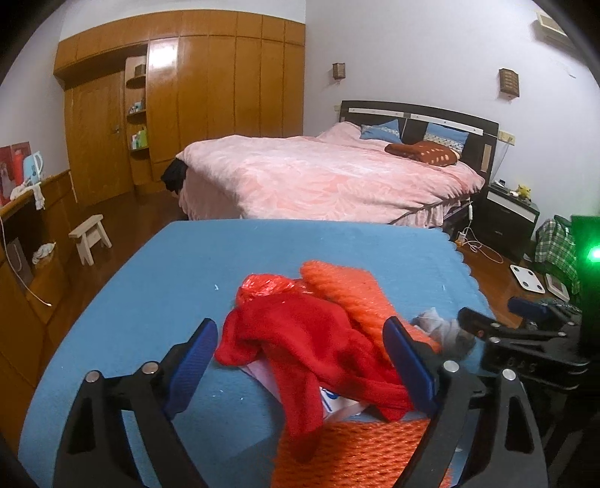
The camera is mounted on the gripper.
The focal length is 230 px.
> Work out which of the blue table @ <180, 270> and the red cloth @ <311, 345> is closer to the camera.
the red cloth
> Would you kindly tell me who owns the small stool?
Sorry, I can't tell from the photo.
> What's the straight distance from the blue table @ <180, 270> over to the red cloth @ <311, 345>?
about 9.9 in
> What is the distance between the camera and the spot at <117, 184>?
about 92.9 in
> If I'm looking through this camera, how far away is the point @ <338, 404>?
about 4.7 in
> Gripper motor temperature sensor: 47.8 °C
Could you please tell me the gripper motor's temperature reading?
It is 47.8 °C.
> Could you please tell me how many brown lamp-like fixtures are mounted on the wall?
Two.
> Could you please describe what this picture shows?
Dark gripper jaws are in front of a blue-covered table holding a pile of red and orange cloths, in a bedroom with a pink-covered bed and wooden cupboards.
